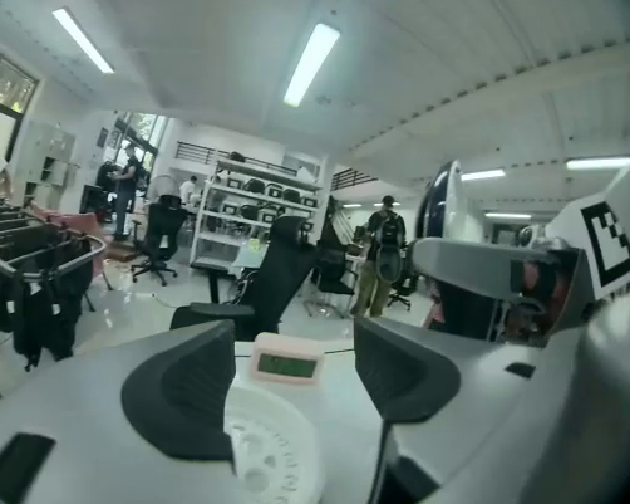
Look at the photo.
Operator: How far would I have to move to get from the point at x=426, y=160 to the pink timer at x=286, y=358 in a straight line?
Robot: 4.17 m
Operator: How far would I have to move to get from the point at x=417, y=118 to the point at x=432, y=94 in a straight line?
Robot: 0.51 m
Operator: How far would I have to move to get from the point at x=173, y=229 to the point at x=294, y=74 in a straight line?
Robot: 2.21 m
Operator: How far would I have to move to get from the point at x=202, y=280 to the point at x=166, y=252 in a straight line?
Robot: 0.71 m
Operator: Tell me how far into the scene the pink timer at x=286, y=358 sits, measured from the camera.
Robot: 0.33 m
